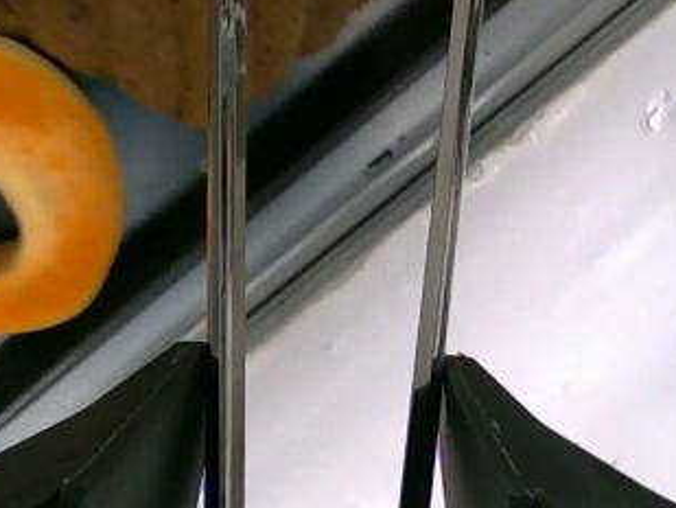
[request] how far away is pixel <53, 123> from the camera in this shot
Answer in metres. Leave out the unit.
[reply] 0.251
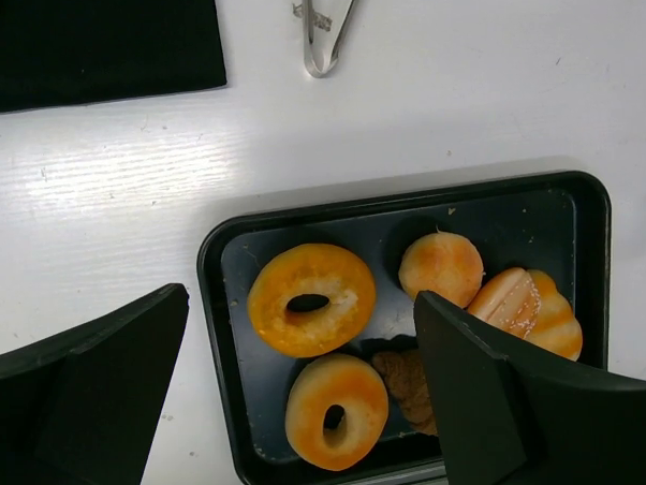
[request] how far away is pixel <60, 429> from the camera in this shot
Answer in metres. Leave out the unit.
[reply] 0.077
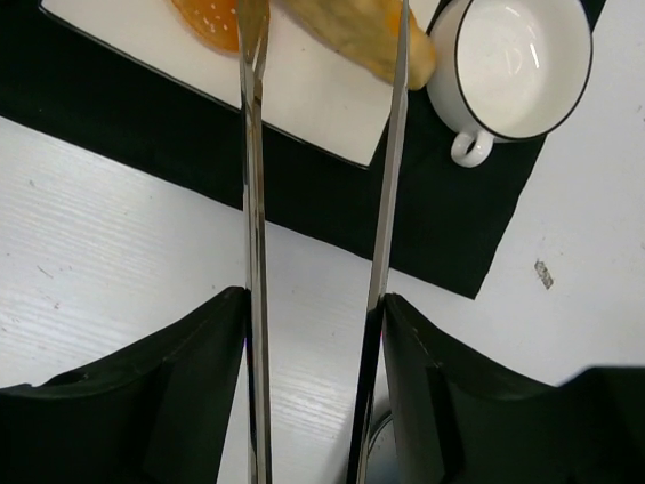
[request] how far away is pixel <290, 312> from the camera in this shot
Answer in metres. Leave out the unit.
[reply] 0.336
